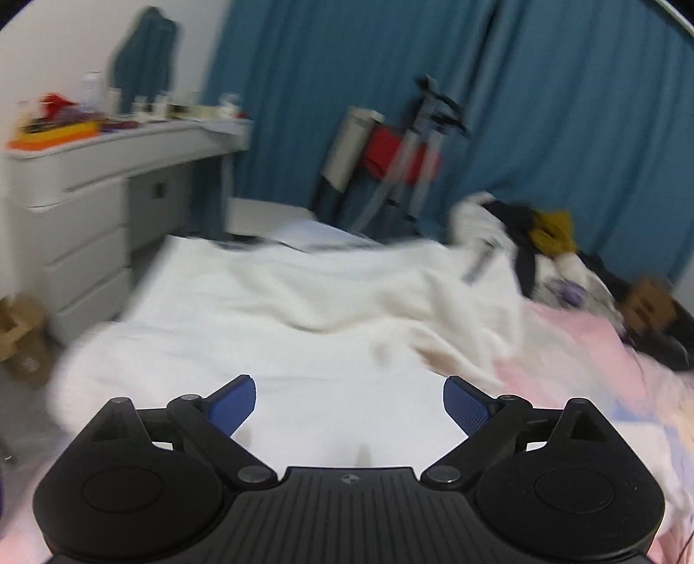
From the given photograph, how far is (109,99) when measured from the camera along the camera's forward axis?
943 millimetres

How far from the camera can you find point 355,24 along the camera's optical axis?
1.226m

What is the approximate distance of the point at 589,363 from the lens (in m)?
0.572

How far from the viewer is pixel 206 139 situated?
1.234 metres

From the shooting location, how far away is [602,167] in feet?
4.035

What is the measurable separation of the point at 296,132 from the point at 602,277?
1801 millimetres

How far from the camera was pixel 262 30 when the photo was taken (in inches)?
51.80

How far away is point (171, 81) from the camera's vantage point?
1.284 m

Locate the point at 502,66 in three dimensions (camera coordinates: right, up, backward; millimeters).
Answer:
(788, 1217, -1194)

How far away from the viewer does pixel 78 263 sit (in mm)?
812

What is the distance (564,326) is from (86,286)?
4.874 feet

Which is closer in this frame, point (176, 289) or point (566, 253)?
point (176, 289)

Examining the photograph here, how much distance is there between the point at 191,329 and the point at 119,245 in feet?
3.027

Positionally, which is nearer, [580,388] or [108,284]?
[580,388]

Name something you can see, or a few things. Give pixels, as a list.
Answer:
- large white garment [277,304]

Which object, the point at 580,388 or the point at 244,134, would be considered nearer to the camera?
the point at 580,388

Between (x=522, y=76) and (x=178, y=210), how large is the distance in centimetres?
212.6

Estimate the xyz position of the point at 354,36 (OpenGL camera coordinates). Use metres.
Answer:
(0.027, 1.385, -1.261)
